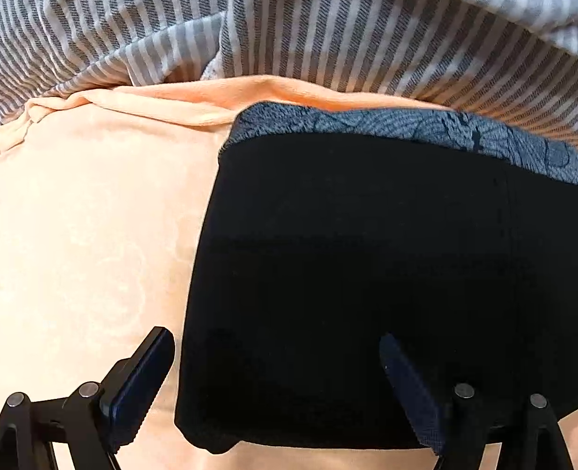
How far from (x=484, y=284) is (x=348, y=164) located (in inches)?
2.90

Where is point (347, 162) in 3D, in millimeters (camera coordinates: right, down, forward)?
(24, -30, 115)

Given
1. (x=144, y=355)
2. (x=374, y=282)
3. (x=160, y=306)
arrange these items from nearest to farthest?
(x=144, y=355), (x=374, y=282), (x=160, y=306)

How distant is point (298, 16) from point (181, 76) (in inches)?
4.53

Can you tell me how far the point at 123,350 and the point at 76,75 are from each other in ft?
0.88

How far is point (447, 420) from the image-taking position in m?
0.05

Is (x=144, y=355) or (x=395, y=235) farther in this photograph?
(x=395, y=235)

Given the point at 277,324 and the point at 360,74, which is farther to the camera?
the point at 360,74

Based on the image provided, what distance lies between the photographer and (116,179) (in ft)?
0.73

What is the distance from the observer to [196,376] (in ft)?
0.33

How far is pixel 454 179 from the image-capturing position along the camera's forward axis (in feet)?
0.35

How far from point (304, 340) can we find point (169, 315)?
143 mm

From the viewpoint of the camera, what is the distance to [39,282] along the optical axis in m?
0.20

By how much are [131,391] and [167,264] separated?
157 mm

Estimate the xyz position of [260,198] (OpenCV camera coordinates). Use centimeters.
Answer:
(-1.1, -1.4, 11.5)

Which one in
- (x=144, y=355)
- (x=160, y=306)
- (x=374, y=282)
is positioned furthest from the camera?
(x=160, y=306)

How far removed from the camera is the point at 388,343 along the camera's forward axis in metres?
0.09

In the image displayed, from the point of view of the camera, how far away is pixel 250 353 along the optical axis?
100mm

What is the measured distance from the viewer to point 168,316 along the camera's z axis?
0.20m

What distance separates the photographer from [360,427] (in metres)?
0.09

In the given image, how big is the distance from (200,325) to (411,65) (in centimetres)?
23.3

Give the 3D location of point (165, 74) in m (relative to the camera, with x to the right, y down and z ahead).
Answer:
(-0.107, -0.145, 0.211)

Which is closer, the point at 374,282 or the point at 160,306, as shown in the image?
the point at 374,282
